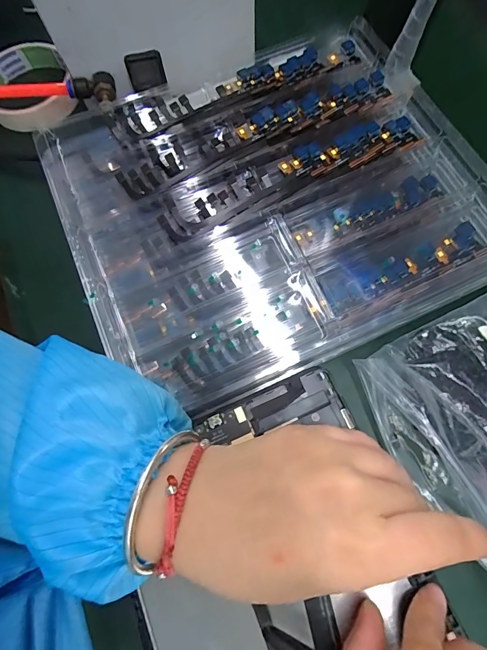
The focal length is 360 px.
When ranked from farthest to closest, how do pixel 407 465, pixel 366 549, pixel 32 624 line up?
pixel 32 624, pixel 407 465, pixel 366 549

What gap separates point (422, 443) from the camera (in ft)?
0.758

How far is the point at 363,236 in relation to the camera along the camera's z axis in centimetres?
24.0

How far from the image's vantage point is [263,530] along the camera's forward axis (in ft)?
0.489

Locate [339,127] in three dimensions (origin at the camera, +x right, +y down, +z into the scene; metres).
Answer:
(0.067, -0.139, 0.246)

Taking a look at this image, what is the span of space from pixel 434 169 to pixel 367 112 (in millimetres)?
61

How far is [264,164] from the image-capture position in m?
0.242

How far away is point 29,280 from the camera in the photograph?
0.444 metres

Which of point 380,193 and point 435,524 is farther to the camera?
point 380,193

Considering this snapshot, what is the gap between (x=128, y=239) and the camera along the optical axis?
0.255m

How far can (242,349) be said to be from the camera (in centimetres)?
23.3

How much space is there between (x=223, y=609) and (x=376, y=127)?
30.7cm

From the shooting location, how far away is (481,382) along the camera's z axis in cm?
22.7

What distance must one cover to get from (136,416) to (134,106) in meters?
0.222

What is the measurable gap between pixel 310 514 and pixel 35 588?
0.281 m

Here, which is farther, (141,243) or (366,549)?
(141,243)

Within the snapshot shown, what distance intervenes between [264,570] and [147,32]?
388mm

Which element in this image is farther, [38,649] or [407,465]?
[38,649]

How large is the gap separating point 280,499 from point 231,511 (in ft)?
0.068

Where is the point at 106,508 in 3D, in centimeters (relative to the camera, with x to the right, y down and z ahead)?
(-5.8, 7.7, 15.6)

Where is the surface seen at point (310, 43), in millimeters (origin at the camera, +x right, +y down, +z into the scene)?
(51, -214, 262)

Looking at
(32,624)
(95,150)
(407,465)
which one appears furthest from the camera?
(32,624)

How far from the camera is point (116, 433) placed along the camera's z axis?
0.170 m
